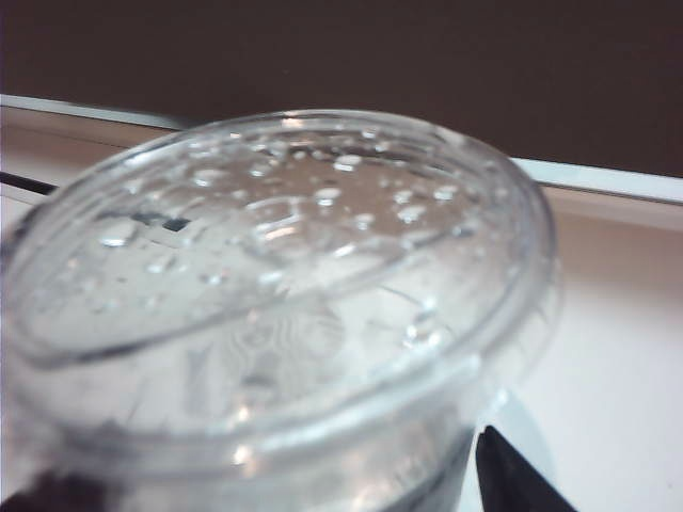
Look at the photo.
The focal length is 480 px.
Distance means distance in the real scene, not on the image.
**Question:** If I drew a straight line from the point at (607, 174) to the point at (499, 306), how long would it be? Use a full sentence.
**Answer:** The estimated distance from the point at (499, 306) to the point at (607, 174) is 13.8 cm.

**Question:** Please give distance of the point at (597, 17) from the point at (361, 33). Use a full sentence.
**Answer:** The point at (361, 33) lies at a distance from the point at (597, 17) of about 14.0 cm.

**Question:** Roughly how far is the point at (89, 92) from the point at (101, 28) in the actual scene? Use a full sentence.
**Answer:** In the real scene, the point at (89, 92) and the point at (101, 28) are separated by 9.4 cm, point to point.

